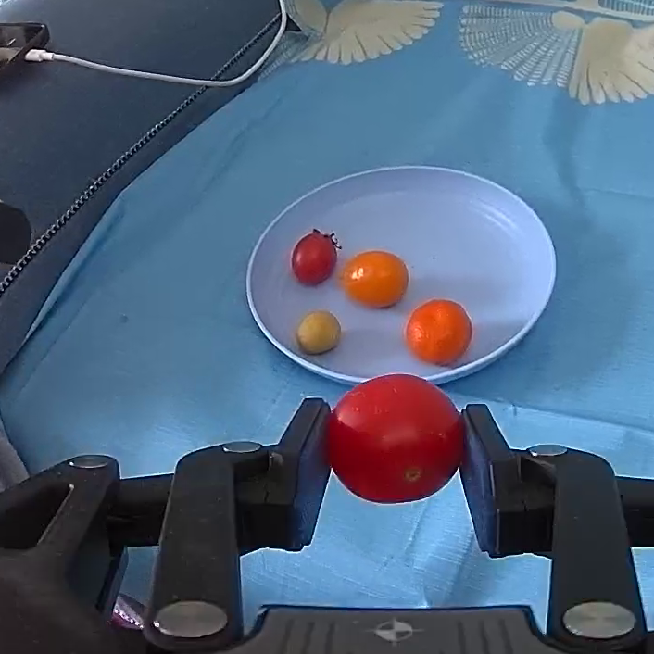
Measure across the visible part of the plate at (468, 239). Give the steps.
Real span: about 19.1 cm
Edges: (247, 275), (555, 275)
Apparent span = 555 - 247 = 308 px
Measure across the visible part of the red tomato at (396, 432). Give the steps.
Real span: about 2.4 cm
Edges: (396, 374), (396, 502)
Apparent span = 502 - 374 = 128 px
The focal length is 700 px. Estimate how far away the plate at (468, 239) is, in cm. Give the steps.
Distance from the camera = focal length * real span / apparent span = 700 * 19.1 / 308 = 43.4 cm
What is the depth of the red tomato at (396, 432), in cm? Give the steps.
Distance from the camera = focal length * real span / apparent span = 700 * 2.4 / 128 = 13.1 cm
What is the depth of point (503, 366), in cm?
39.1
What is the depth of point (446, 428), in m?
0.124
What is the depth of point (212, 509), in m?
0.079
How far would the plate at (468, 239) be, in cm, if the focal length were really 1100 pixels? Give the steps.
Distance from the camera = focal length * real span / apparent span = 1100 * 19.1 / 308 = 68.2 cm
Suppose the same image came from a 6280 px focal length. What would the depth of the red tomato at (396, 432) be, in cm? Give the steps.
Distance from the camera = focal length * real span / apparent span = 6280 * 2.4 / 128 = 117.8 cm
